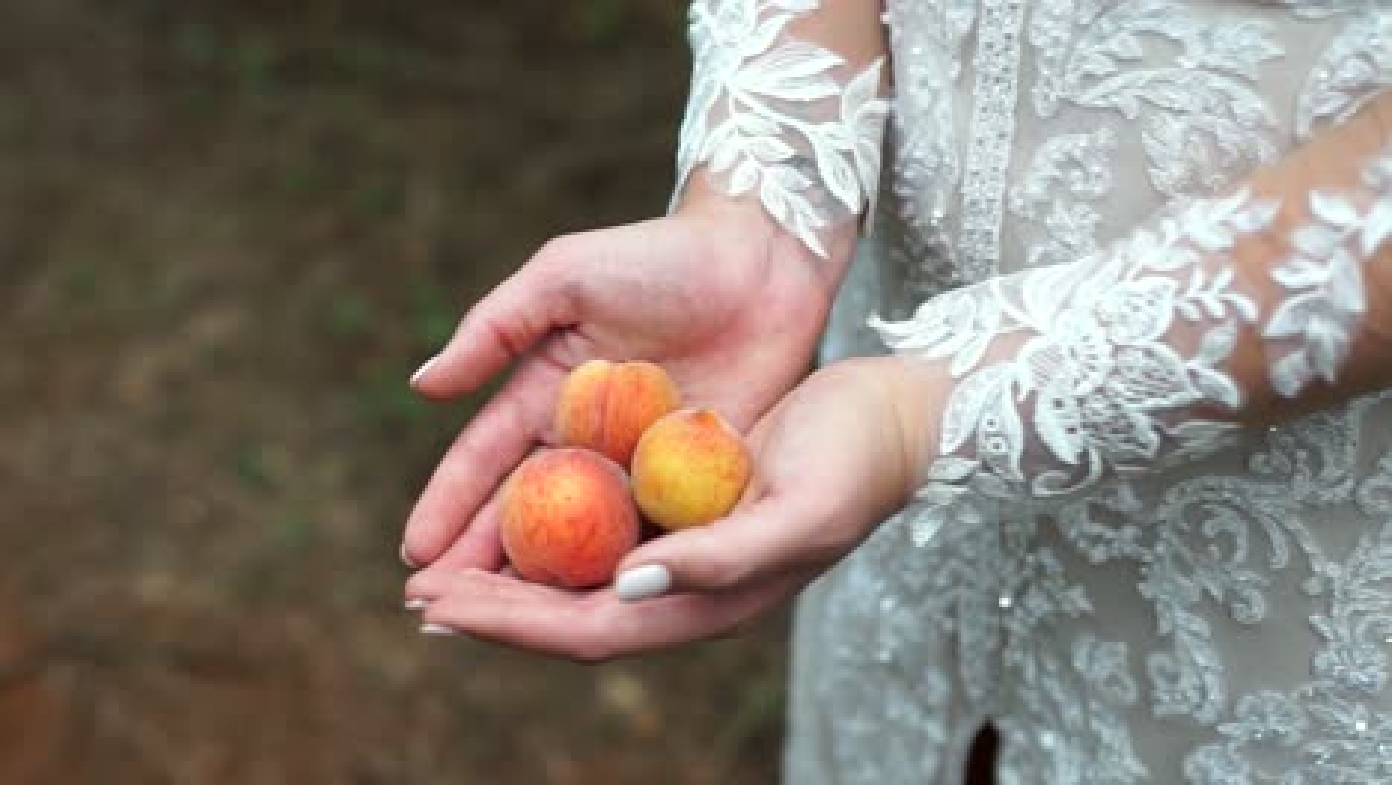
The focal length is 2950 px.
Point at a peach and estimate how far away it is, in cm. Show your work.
Pixel: (569, 518)
Endpoints: (563, 584), (575, 450)
Apparent span = √((575 - 563)² + (584 - 450)²) = 135 px
Physical span ≈ 4.2 cm
Depth = focal length · physical span / apparent span = 2950 · 4.2 / 135 = 91.8 cm
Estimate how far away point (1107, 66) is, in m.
0.883
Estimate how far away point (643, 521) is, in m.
0.959
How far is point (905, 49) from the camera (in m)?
0.948
